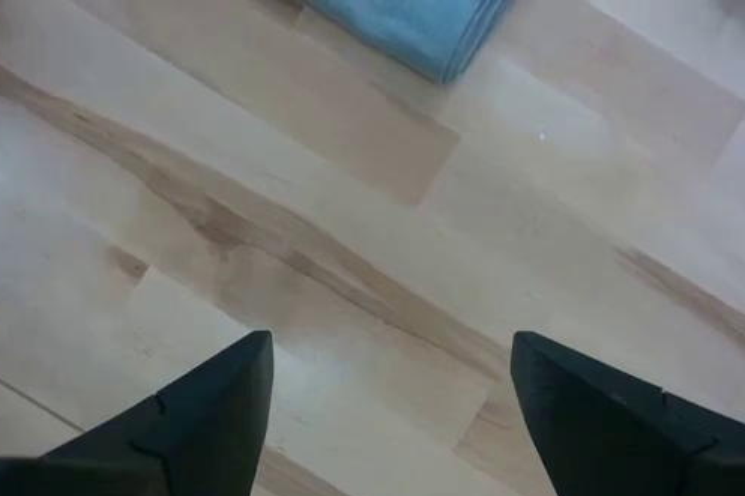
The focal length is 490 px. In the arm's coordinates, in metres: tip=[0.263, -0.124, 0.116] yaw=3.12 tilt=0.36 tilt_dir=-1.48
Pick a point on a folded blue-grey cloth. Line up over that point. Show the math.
Folded blue-grey cloth: at (407, 29)
Where the gripper would land: (392, 308)
Error right in the picture ≈ 0.005 m
Error up in the picture ≈ 0.127 m
Picture right, in the arm's axes = (cos(yaw), sin(yaw)) = (cos(3.12), sin(3.12)) = (-1.000, 0.022)
Picture up, in the arm's axes = (-sin(yaw), cos(yaw)) = (-0.022, -1.000)
Move = error right × picture right + error up × picture up = 0.005 × (-1.000, 0.022) + 0.127 × (-0.022, -1.000) = (-0.008, -0.127) m
New position = tip + move = (0.263, -0.124) + (-0.008, -0.127) = (0.255, -0.251) m
Length of the move = √((-0.008)² + (-0.127)²) = 0.127 m
Lined up to begin with (within 0.02 m)? 0.127 ≥ 0.02, so no
